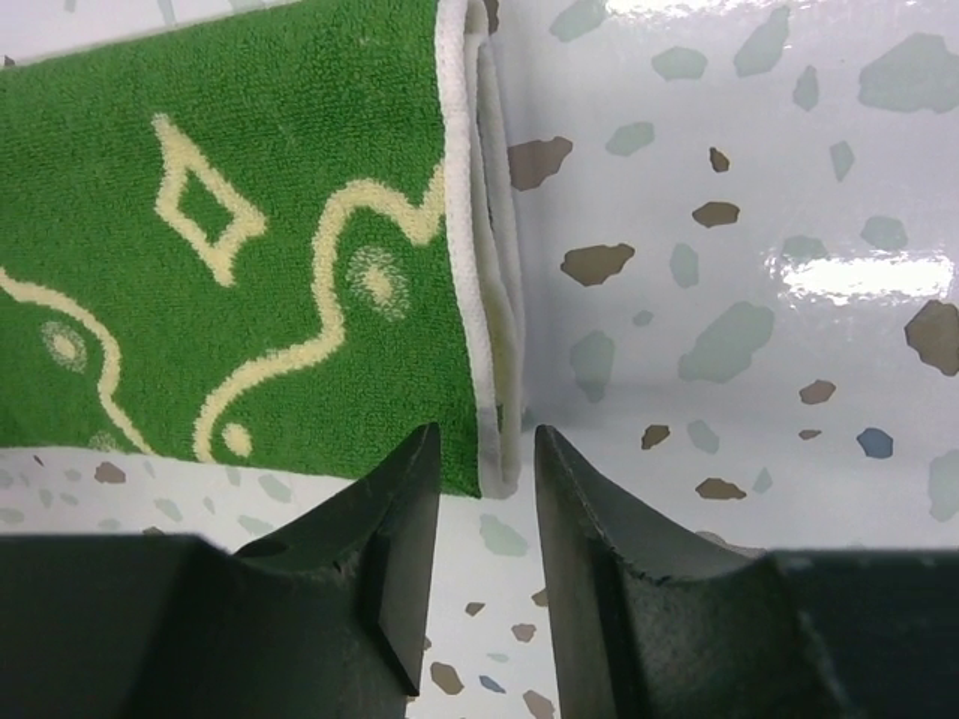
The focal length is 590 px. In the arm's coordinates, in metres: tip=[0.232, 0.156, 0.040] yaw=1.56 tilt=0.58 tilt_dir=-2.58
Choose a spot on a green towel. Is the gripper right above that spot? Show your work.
Green towel: pixel (258, 273)
Where the gripper would land: (492, 430)
Gap right in the picture: about -0.074 m
Gap up in the picture: about 0.033 m
Picture right, in the arm's axes = (cos(yaw), sin(yaw)) = (cos(1.56), sin(1.56)) = (0.011, 1.000)
Picture up, in the arm's axes = (-sin(yaw), cos(yaw)) = (-1.000, 0.011)
Move = gap right * picture right + gap up * picture up = -0.074 * (0.011, 1.000) + 0.033 * (-1.000, 0.011) = (-0.034, -0.074) m
Goal = tip + move = (0.232, 0.156) + (-0.034, -0.074) = (0.198, 0.082) m
Length of the move = sqrt((-0.034)^2 + (-0.074)^2) = 0.081 m
Lined up (within 0.02 m)? 0.081 >= 0.02, so no
